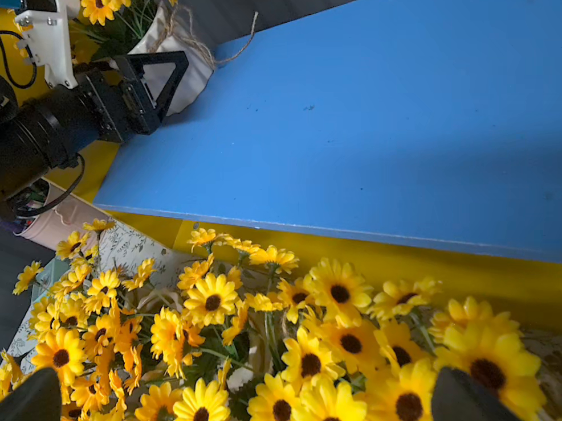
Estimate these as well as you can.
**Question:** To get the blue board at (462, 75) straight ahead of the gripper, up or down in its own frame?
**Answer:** Move the gripper up.

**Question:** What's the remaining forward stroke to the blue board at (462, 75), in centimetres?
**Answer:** Still 17.5 cm.

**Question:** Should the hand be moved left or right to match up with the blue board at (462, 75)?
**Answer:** From what I can see, right.

